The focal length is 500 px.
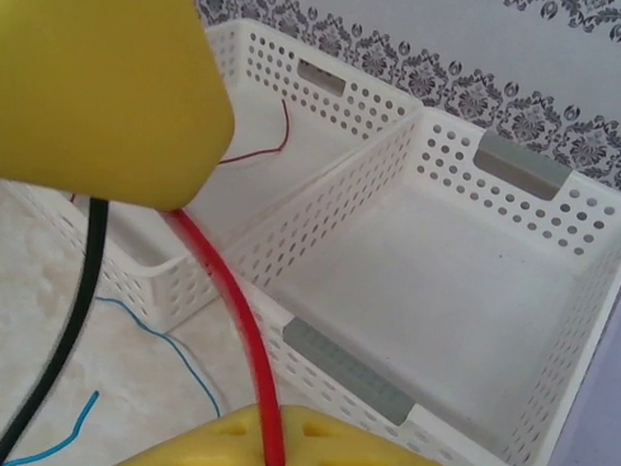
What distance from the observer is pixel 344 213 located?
0.444 m

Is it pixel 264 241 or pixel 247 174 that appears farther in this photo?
pixel 247 174

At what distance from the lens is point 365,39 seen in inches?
22.35

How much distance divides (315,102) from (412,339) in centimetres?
30.1

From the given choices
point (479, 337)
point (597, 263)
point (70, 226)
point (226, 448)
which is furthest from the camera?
point (597, 263)

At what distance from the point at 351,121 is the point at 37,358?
381 millimetres

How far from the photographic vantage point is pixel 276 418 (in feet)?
0.251

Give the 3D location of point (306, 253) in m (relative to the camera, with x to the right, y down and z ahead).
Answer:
(-0.004, 0.017, 0.417)

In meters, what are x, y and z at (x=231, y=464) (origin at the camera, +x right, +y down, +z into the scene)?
(-0.011, 0.033, 0.070)

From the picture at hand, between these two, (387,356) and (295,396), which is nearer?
(295,396)

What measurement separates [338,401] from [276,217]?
0.415ft

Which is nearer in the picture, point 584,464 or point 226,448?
point 226,448

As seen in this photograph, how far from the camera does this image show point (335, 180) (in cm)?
39.4

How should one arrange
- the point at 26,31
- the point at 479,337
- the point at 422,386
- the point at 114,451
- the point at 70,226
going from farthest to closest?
the point at 479,337, the point at 422,386, the point at 70,226, the point at 114,451, the point at 26,31

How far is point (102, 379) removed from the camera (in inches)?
12.75

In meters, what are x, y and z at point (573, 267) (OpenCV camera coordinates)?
(0.236, 0.031, 0.463)

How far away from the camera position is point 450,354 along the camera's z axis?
381 millimetres

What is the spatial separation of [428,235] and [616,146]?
0.644ft

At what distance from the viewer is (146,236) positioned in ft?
1.380

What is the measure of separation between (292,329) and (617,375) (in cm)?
27.4

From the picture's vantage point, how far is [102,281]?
14.87 inches

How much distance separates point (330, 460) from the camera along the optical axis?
7.1cm

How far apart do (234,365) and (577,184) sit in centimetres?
32.2
